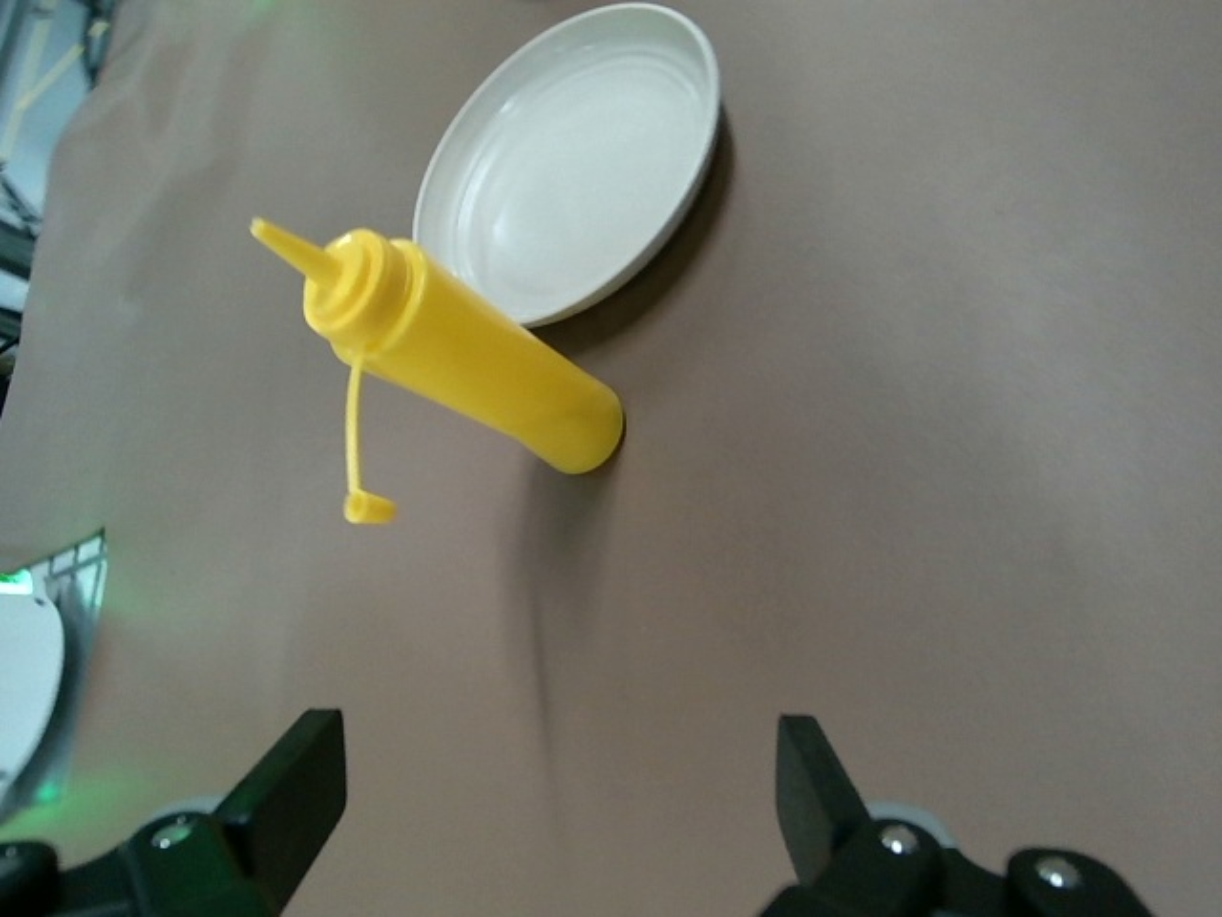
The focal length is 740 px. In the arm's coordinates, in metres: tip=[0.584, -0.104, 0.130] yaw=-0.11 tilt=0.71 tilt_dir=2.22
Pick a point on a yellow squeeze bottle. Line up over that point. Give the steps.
Yellow squeeze bottle: pixel (401, 319)
Where the gripper would land: (765, 735)
Error right in the picture ≈ -0.054 m
Error up in the picture ≈ 0.119 m
Picture right, in the arm's axes = (cos(yaw), sin(yaw)) = (cos(-0.11), sin(-0.11)) = (0.994, -0.110)
Picture up, in the arm's axes = (-sin(yaw), cos(yaw)) = (0.110, 0.994)
Move = error right · picture right + error up · picture up = -0.054 · (0.994, -0.110) + 0.119 · (0.110, 0.994) = (-0.041, 0.124) m
Target = tip + move = (0.584, -0.104) + (-0.041, 0.124) = (0.543, 0.020) m
Distance to move = √((-0.041)² + 0.124²) = 0.131 m
Lined up already (within 0.02 m)? 0.131 ≥ 0.02, so no
